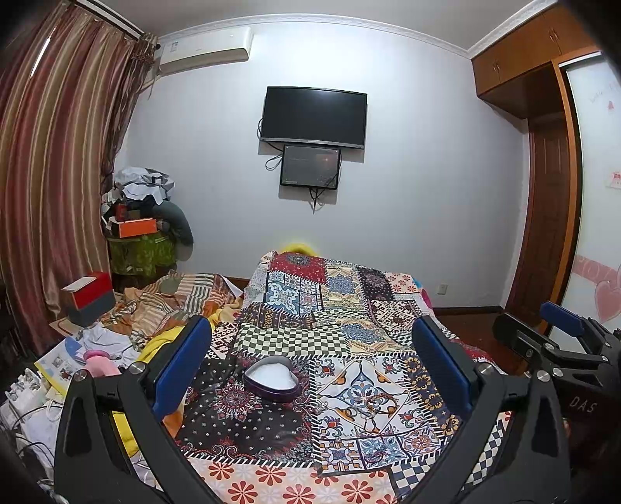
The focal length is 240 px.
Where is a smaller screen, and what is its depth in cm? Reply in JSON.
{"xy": [310, 166], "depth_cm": 155.8}
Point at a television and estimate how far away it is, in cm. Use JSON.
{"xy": [313, 116], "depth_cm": 148.0}
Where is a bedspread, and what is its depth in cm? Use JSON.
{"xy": [349, 333], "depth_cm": 58.3}
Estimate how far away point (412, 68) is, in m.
1.408
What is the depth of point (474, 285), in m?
1.844
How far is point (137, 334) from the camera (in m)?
0.631
